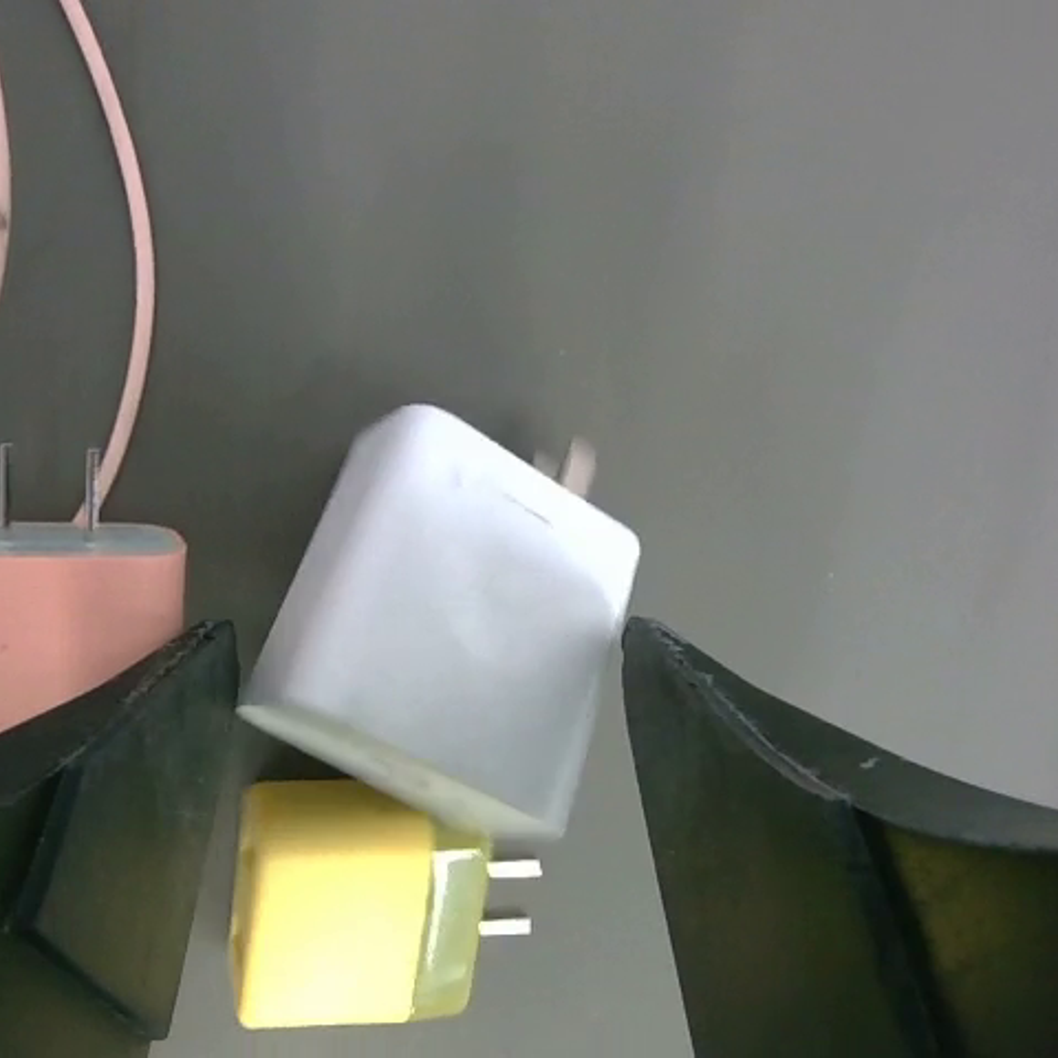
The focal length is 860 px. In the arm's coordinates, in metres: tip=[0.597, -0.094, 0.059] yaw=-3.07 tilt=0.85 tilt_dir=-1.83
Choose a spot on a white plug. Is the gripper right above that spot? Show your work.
White plug: at (444, 640)
Where the gripper would land: (426, 641)
Gap right in the image ≈ -0.003 m
Gap up in the image ≈ 0.004 m
Image right, in the arm's axes = (cos(yaw), sin(yaw)) = (cos(-3.07), sin(-3.07)) = (-0.997, -0.072)
Image up, in the arm's axes = (-sin(yaw), cos(yaw)) = (0.072, -0.997)
Move = gap right × image right + gap up × image up = -0.003 × (-0.997, -0.072) + 0.004 × (0.072, -0.997) = (0.003, -0.004) m
Goal = tip + move = (0.597, -0.094) + (0.003, -0.004) = (0.600, -0.098) m
Distance to move = √(0.003² + (-0.004)²) = 0.005 m
Lined up (within 0.02 m)? 0.005 < 0.02, so yes
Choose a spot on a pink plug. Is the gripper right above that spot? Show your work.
Pink plug: at (36, 629)
Where the gripper would land: (426, 641)
Gap right in the image ≈ -0.062 m
Gap up in the image ≈ 0.007 m
Image right, in the arm's axes = (cos(yaw), sin(yaw)) = (cos(-3.07), sin(-3.07)) = (-0.997, -0.072)
Image up, in the arm's axes = (-sin(yaw), cos(yaw)) = (0.072, -0.997)
Move = gap right × image right + gap up × image up = -0.062 × (-0.997, -0.072) + 0.007 × (0.072, -0.997) = (0.062, -0.003) m
Goal = tip + move = (0.597, -0.094) + (0.062, -0.003) = (0.659, -0.097) m
Distance to move = √(0.062² + (-0.003)²) = 0.062 m
Lined up (within 0.02 m)? 0.062 ≥ 0.02, so no
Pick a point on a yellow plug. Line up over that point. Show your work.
Yellow plug: at (344, 937)
Where the gripper would land: (426, 641)
Gap right in the image ≈ -0.016 m
Gap up in the image ≈ -0.050 m
Image right, in the arm's axes = (cos(yaw), sin(yaw)) = (cos(-3.07), sin(-3.07)) = (-0.997, -0.072)
Image up, in the arm's axes = (-sin(yaw), cos(yaw)) = (0.072, -0.997)
Move = gap right × image right + gap up × image up = -0.016 × (-0.997, -0.072) + (-0.050) × (0.072, -0.997) = (0.012, 0.051) m
Goal = tip + move = (0.597, -0.094) + (0.012, 0.051) = (0.609, -0.043) m
Distance to move = √(0.012² + 0.051²) = 0.052 m
Already lined up (within 0.02 m)? 0.052 ≥ 0.02, so no
